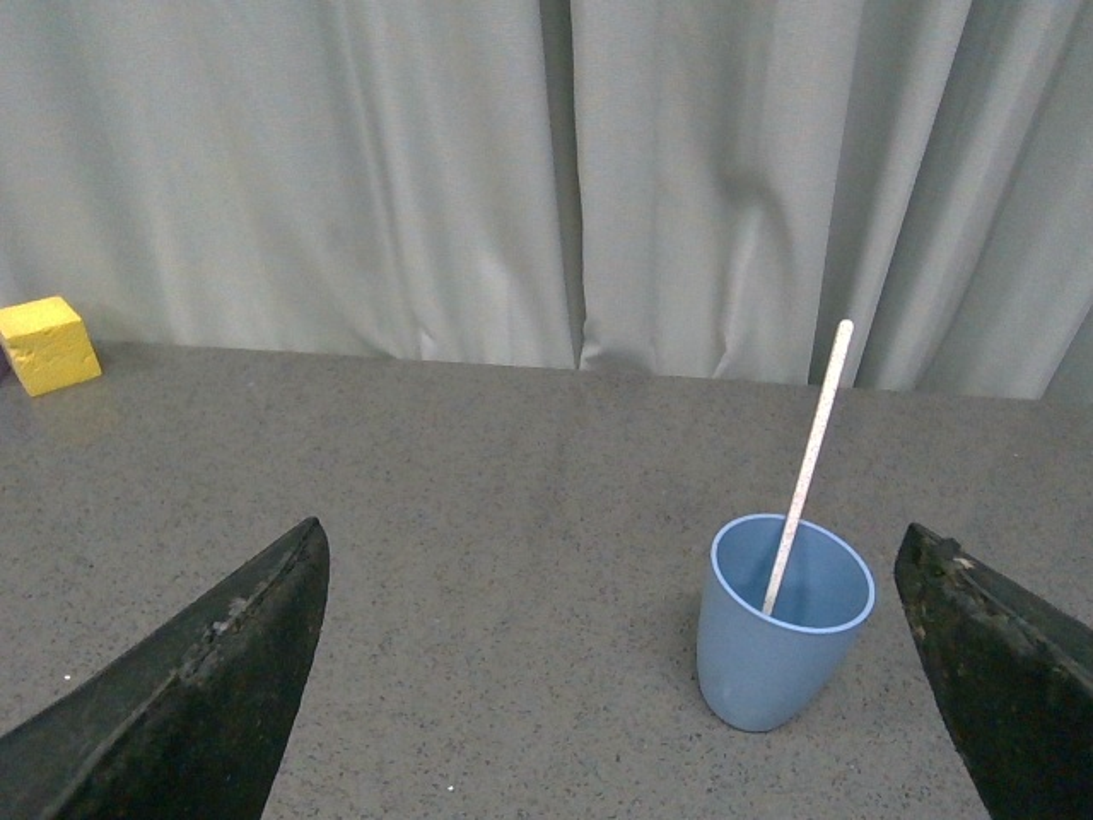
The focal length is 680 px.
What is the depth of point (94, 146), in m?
0.580
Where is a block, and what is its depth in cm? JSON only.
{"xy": [46, 342], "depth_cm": 59.6}
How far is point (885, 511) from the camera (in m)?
0.549
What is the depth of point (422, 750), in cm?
35.3
